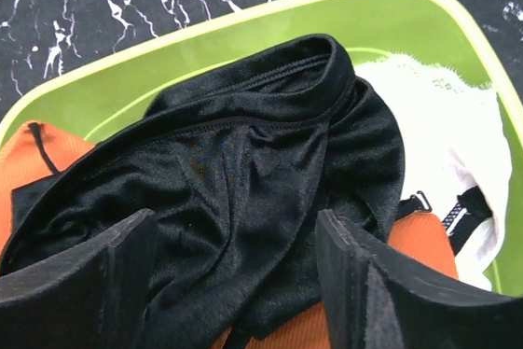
The side offset from the fingertips to the green basket seen at x=387, y=13 works out to 9.4cm right.
Ignoring sideways offset, the green basket seen at x=387, y=13 is ahead of the fingertips along the gripper's axis by 15.9cm.
